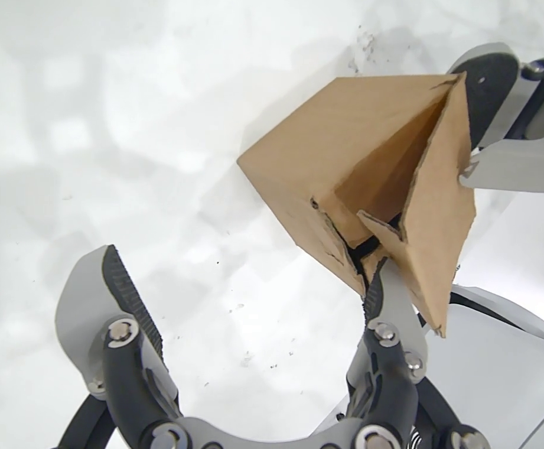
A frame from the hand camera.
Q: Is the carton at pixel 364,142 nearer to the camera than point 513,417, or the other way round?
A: the carton at pixel 364,142
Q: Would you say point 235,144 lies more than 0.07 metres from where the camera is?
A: yes
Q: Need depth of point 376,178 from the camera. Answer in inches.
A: 4 inches
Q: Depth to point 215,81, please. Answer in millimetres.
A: 150 millimetres
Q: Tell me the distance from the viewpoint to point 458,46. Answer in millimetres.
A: 211 millimetres
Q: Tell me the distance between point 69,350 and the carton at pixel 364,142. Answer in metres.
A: 0.12 metres
